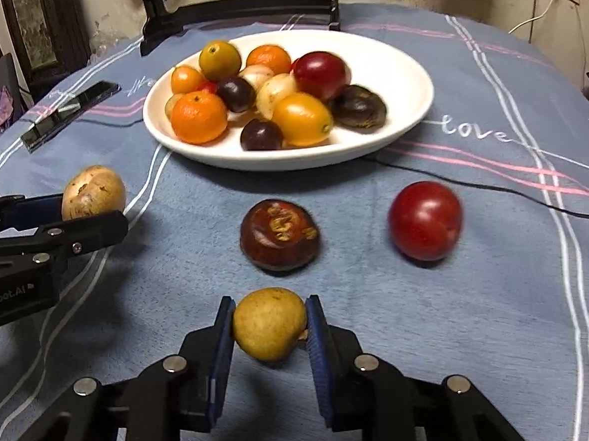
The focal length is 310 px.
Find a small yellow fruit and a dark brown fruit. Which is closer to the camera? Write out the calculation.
Small yellow fruit: pixel (269, 324), depth ≈ 10.2 cm
Dark brown fruit: pixel (279, 235), depth ≈ 15.3 cm
Compare the depths: 10.2 < 15.3
Closer: small yellow fruit
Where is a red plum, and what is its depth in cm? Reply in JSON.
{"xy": [426, 220], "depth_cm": 13.3}
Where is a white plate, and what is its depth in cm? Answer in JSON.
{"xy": [406, 101], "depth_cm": 22.3}
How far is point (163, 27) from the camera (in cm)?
48.2
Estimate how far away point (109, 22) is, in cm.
114.3
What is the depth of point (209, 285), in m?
0.160
